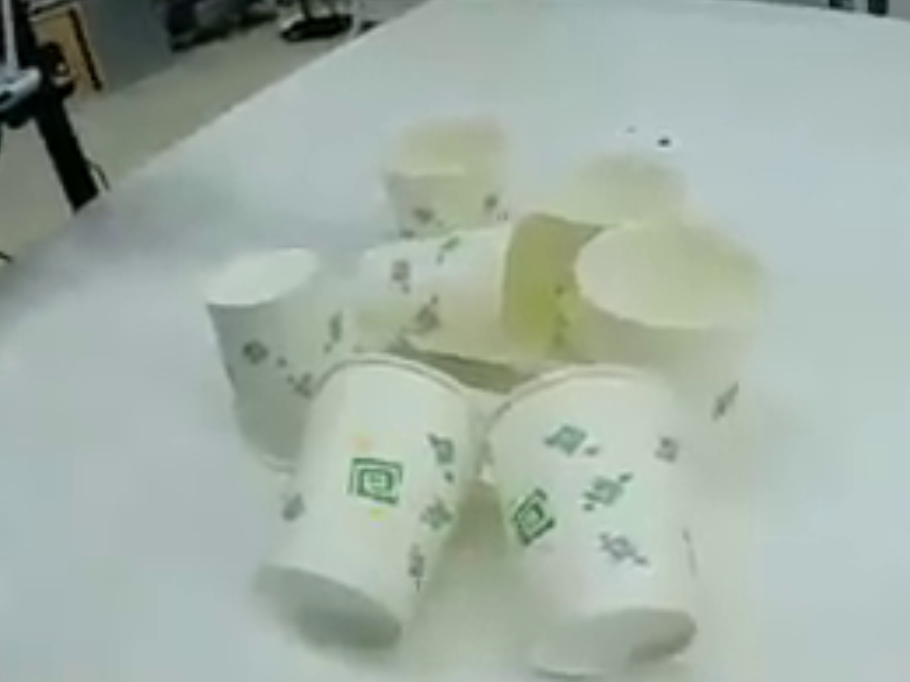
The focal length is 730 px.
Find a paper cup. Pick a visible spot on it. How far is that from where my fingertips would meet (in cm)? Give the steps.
Where the fingertips would meet: at (465, 651), depth ~ 12.8 cm
Paper cup: at (386, 459), depth ~ 24.1 cm
Ahead = object depth - fingertip depth = 24.1 - 12.8 = 11.3 cm
Right of the fingertips ~ -1.7 cm
Down from the fingertips ~ -2.0 cm
Total distance = sqrt(ahead**2 + right**2 + down**2) = sqrt(11.3**2 + (-1.7)**2 + (-2.0)**2) = 11.6 cm
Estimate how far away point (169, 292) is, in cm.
49.1
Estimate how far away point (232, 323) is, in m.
0.30
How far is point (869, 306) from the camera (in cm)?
34.2
